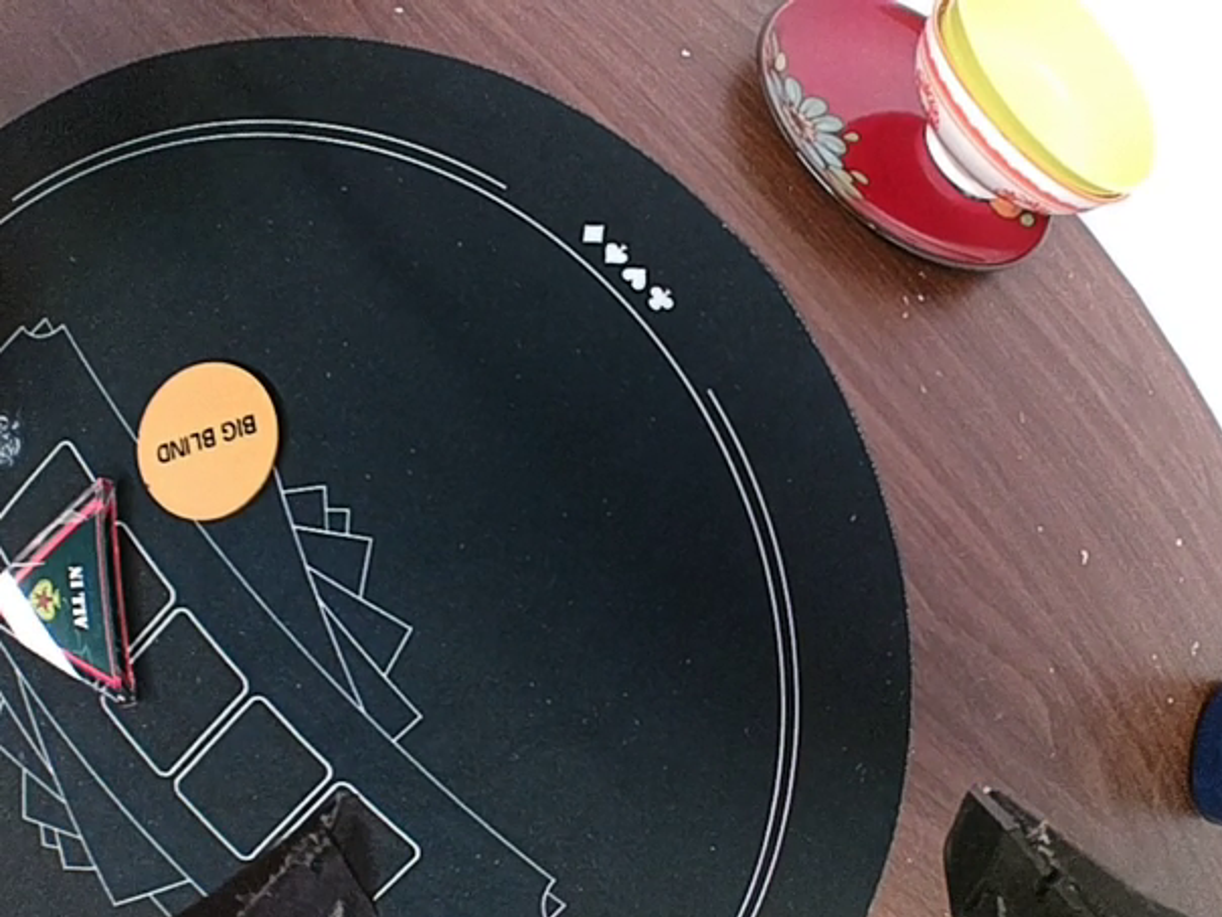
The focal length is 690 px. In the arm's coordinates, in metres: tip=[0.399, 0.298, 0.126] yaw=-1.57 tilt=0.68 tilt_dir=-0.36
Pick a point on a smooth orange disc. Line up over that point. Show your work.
Smooth orange disc: at (209, 430)
Going straight down, the gripper lands at: (569, 740)
Gap right in the picture ≈ -0.114 m
Gap up in the picture ≈ 0.088 m
Picture right, in the arm's axes = (cos(yaw), sin(yaw)) = (cos(-1.57), sin(-1.57)) = (0.001, -1.000)
Picture up, in the arm's axes = (-sin(yaw), cos(yaw)) = (1.000, 0.001)
Move = gap right × picture right + gap up × picture up = -0.114 × (0.001, -1.000) + 0.088 × (1.000, 0.001) = (0.088, 0.114) m
Target = tip + move = (0.399, 0.298) + (0.088, 0.114) = (0.487, 0.412) m
Length of the move = √(0.088² + 0.114²) = 0.144 m
Lined up to begin with (within 0.02 m)? 0.144 ≥ 0.02, so no
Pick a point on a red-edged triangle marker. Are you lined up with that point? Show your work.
Red-edged triangle marker: at (61, 588)
Going straight down, the gripper lands at: (569, 740)
Gap right in the picture ≈ -0.164 m
Gap up in the picture ≈ 0.037 m
Picture right, in the arm's axes = (cos(yaw), sin(yaw)) = (cos(-1.57), sin(-1.57)) = (0.001, -1.000)
Picture up, in the arm's axes = (-sin(yaw), cos(yaw)) = (1.000, 0.001)
Move = gap right × picture right + gap up × picture up = -0.164 × (0.001, -1.000) + 0.037 × (1.000, 0.001) = (0.037, 0.164) m
Target = tip + move = (0.399, 0.298) + (0.037, 0.164) = (0.436, 0.462) m
Length of the move = √(0.037² + 0.164²) = 0.168 m
Lined up (within 0.02 m)? 0.168 ≥ 0.02, so no
